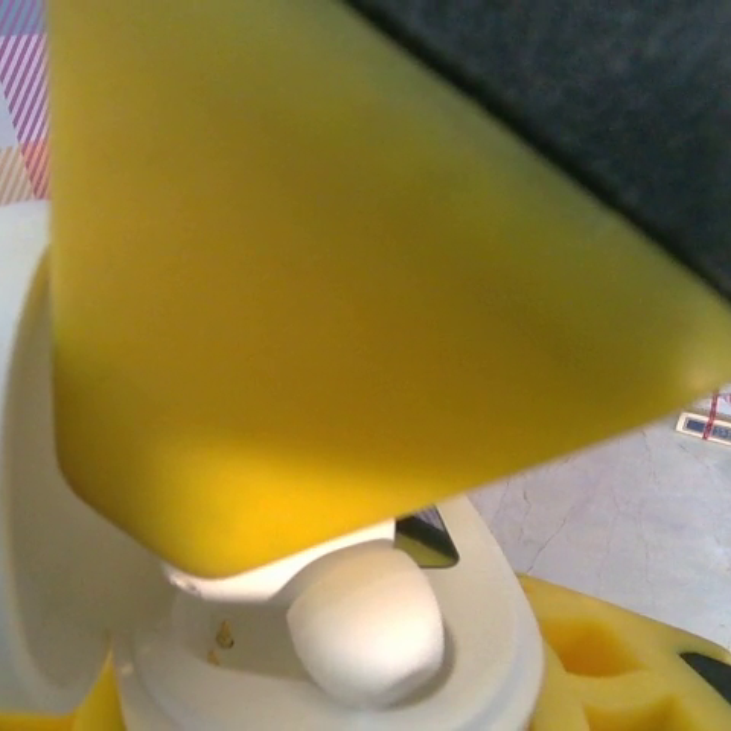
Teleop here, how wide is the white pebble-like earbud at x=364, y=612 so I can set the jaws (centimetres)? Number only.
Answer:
1.4
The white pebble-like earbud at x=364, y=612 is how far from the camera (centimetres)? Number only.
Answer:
5.4
